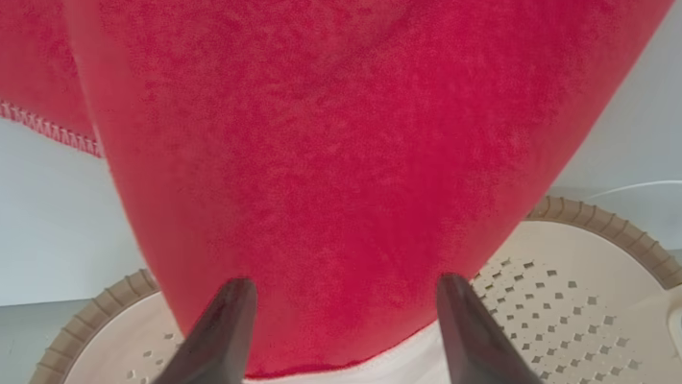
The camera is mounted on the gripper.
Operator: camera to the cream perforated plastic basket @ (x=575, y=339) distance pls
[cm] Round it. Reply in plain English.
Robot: Along the camera's viewing axis, the cream perforated plastic basket @ (x=575, y=339) is 23 centimetres out.
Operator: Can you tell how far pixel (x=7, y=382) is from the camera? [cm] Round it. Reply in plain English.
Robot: From where the picture was taken, pixel (x=7, y=382) is about 30 centimetres away.
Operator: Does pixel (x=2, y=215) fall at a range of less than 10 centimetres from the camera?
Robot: no
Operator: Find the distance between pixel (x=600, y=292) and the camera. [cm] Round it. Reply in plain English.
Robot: Relative to the camera, pixel (x=600, y=292) sits at a depth of 21 centimetres.
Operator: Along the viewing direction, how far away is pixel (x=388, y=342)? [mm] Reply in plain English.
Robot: Pixel (x=388, y=342) appears at a camera distance of 172 millimetres.
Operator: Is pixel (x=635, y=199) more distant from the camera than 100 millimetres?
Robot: yes
